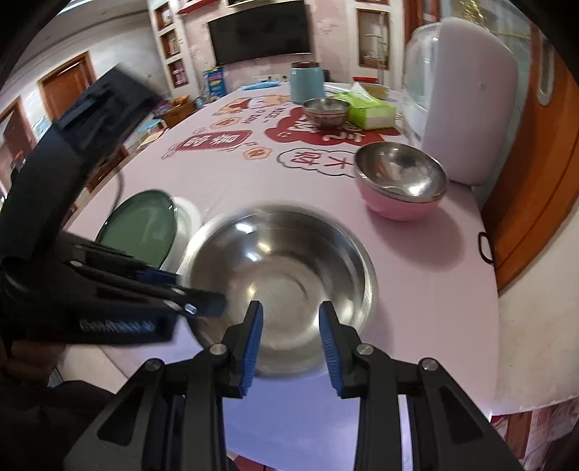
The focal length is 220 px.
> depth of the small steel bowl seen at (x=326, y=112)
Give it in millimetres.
Estimated at 399 millimetres.
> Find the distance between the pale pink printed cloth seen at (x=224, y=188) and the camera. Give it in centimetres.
34.1 centimetres or so.
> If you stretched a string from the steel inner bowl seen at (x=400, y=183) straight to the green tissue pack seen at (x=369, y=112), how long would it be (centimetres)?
Close to 25.4 centimetres.
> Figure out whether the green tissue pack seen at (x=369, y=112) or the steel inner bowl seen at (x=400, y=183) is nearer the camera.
Closer: the steel inner bowl
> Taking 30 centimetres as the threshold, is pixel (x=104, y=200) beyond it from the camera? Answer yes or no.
yes
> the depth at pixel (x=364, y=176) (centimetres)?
21.8 centimetres or so.
